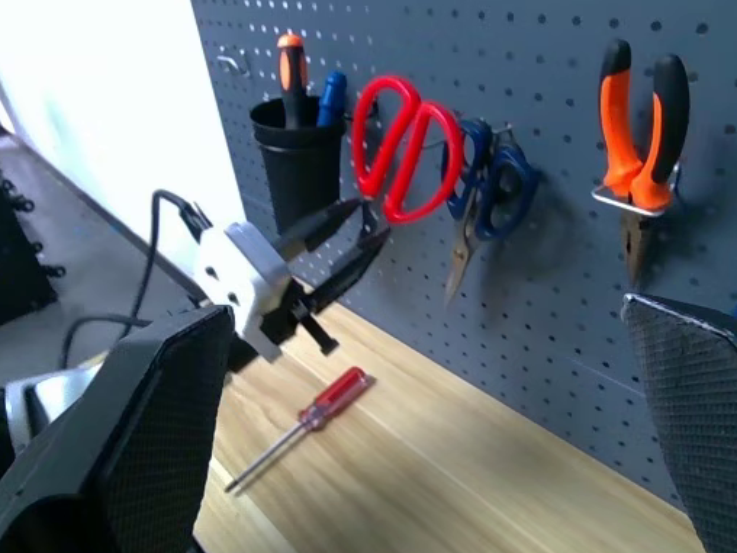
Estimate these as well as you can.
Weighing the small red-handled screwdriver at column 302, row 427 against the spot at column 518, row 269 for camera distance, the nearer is the spot at column 518, row 269.
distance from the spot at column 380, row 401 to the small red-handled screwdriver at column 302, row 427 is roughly 84mm
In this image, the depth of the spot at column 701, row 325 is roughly 79mm.
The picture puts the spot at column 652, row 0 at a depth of 299mm.
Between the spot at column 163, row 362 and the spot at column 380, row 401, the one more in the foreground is the spot at column 163, row 362.
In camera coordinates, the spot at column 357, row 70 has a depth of 506mm.
